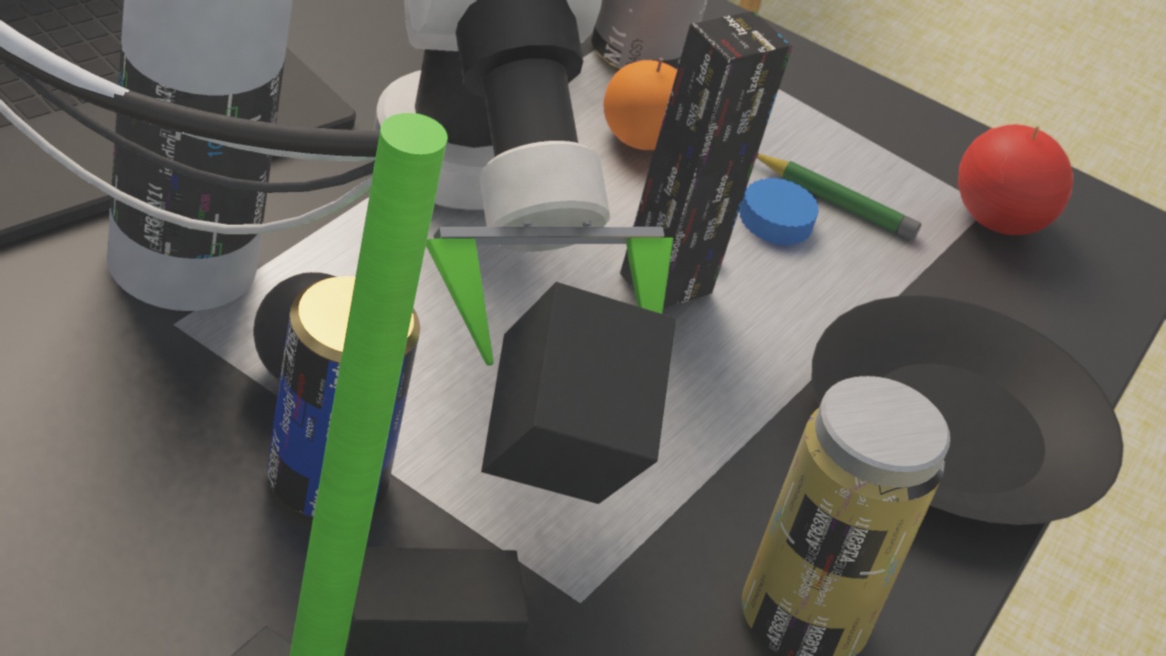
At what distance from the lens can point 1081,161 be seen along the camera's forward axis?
296.6 cm

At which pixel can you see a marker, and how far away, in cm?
(843, 197), 140.1 cm

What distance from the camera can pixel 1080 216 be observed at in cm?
146.1

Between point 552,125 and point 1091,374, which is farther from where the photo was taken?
point 1091,374

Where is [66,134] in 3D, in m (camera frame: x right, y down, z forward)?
(-0.318, -0.119, 1.283)

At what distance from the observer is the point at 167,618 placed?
103.9cm

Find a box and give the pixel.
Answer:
[438,603]

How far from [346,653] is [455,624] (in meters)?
0.056

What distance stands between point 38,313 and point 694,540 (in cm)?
39.2

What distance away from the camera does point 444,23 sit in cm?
112.6

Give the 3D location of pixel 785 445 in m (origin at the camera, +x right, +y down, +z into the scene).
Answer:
(0.119, 0.069, 1.224)

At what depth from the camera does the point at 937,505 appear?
3.864ft

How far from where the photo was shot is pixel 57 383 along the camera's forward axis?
1143mm

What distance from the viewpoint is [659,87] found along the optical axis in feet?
4.515

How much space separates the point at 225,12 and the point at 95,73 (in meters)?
0.291

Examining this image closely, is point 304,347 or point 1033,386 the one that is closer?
point 304,347

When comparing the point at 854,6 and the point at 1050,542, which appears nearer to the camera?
the point at 1050,542

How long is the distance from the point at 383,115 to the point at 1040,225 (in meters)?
0.445

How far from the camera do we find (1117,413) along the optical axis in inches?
101.02
